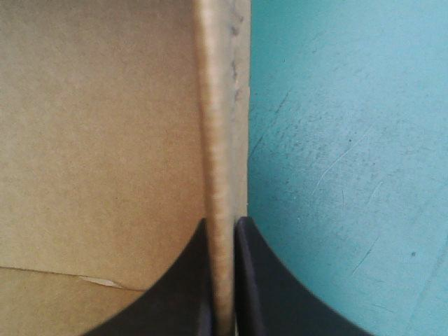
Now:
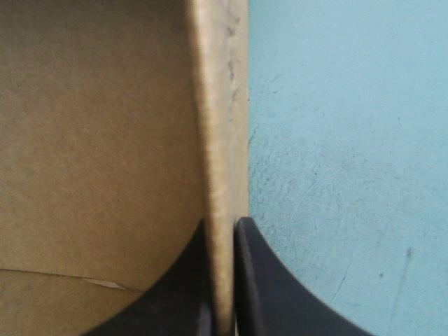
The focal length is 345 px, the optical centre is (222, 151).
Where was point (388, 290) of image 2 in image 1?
[419, 271]
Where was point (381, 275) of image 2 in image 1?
[413, 254]
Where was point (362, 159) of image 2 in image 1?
[407, 126]
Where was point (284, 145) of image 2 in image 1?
[318, 109]
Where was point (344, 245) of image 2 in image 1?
[373, 218]
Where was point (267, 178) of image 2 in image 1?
[296, 143]
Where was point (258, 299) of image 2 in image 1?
on the gripper
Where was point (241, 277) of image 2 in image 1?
on the gripper
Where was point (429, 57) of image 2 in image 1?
out of view
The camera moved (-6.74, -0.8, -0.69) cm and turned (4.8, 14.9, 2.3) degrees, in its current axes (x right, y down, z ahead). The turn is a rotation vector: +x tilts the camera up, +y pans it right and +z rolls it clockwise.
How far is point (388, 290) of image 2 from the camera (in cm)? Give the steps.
Same point in image 1: (419, 271)
Lens distortion: small
Without the rotation = (419, 271) rotated by (-4.8, -14.9, -2.3) degrees = (322, 284)
Disparity in x = 322 − 388 = -66 px
Pixels from centre = 322 − 222 = 100 px
Depth = (focal length × move right − pixels from centre × move ahead) ÷ disparity = (345 × (-6.74) − 100 × (-0.69)) ÷ (-66) = (-2325.3 − (-69)) ÷ (-66) = -2256.3 ÷ (-66) = 34.2 cm
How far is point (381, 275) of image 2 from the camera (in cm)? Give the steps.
Same point in image 1: (413, 254)
Lens distortion: small
Without the rotation = (413, 254) rotated by (-4.8, -14.9, -2.3) degrees = (316, 269)
Disparity in x = 316 − 381 = -65 px
Pixels from centre = 316 − 222 = 94 px
Depth = (focal length × move right − pixels from centre × move ahead) ÷ disparity = (345 × (-6.74) − 94 × (-0.69)) ÷ (-65) = (-2325.3 − (-64.86)) ÷ (-65) = -2260.44 ÷ (-65) = 34.8 cm
